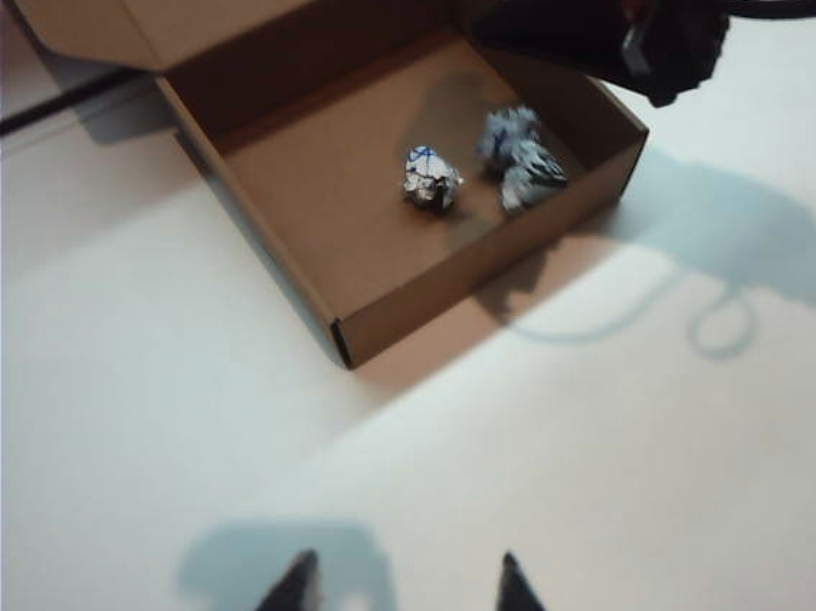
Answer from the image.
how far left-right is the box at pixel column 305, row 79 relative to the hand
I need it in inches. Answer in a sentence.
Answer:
The side offset from the fingertips to the box works out to 4.1 in left.
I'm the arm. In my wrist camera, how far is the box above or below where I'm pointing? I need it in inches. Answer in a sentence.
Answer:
The up/down offset of the box from the tool axis, in the gripper's frame, is 0.3 in up.
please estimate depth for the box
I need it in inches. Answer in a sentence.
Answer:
Measured from the camera, the box is 16.9 in away.
